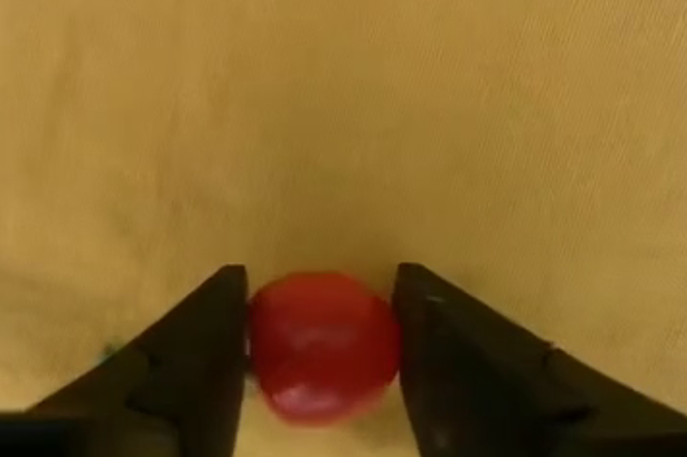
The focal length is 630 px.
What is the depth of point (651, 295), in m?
0.105
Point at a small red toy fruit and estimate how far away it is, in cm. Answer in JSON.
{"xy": [321, 346], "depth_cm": 9.6}
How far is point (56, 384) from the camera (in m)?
0.122
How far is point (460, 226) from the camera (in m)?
0.108
